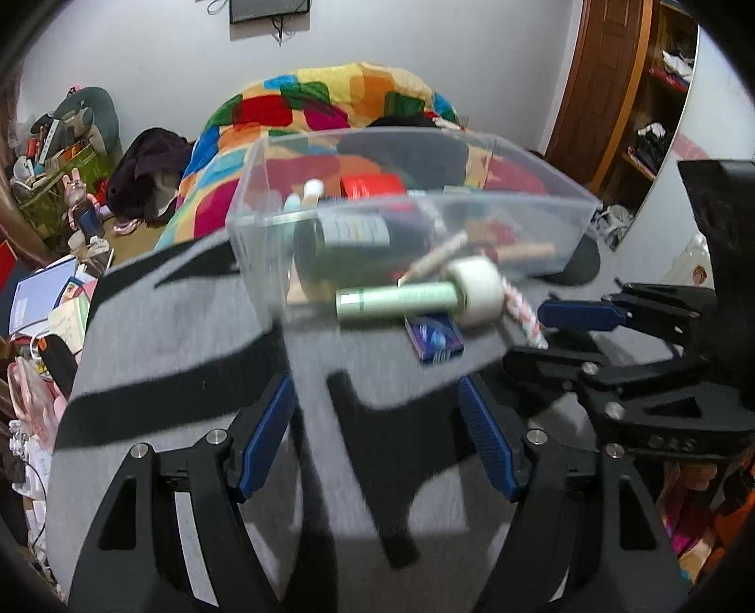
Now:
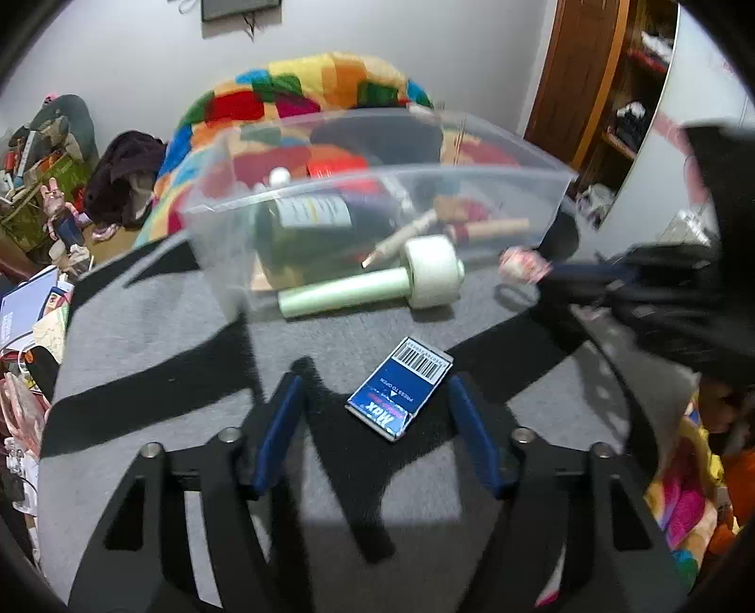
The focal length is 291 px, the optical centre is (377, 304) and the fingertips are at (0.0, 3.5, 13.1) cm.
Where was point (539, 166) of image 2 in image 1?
[567, 192]
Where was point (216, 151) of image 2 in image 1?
[253, 161]
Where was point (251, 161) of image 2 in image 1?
[284, 170]
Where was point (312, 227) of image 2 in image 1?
[353, 245]
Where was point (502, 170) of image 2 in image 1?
[535, 199]
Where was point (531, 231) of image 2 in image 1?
[555, 256]
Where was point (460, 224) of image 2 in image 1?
[490, 246]
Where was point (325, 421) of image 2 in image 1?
[359, 433]
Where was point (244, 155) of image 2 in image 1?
[276, 164]
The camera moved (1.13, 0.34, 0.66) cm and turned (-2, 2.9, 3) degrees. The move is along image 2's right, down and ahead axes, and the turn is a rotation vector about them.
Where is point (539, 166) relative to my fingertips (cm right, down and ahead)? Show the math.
In image 1: (567, 192)
Lens distortion: too large to triangulate
Depth by eye ≈ 19.9 cm
Right of the camera ≈ 13.8 cm
Down from the camera ≈ -11.8 cm
From the fingertips = (right, down, depth) - fingertips = (13.8, -11.8, 19.9) - (0.0, 3.5, 13.1) = (13.8, -15.3, 6.8) cm
Between the fingers? no
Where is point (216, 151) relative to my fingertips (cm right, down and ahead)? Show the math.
In image 1: (253, 161)
Lens distortion: too large to triangulate
Depth by eye ≈ 16.0 cm
Right of the camera ≈ -11.4 cm
Down from the camera ≈ -10.8 cm
From the fingertips = (right, down, depth) - fingertips = (-11.4, -10.8, 16.0) - (0.0, 3.5, 13.1) = (-11.4, -14.3, 2.9) cm
Between the fingers? no
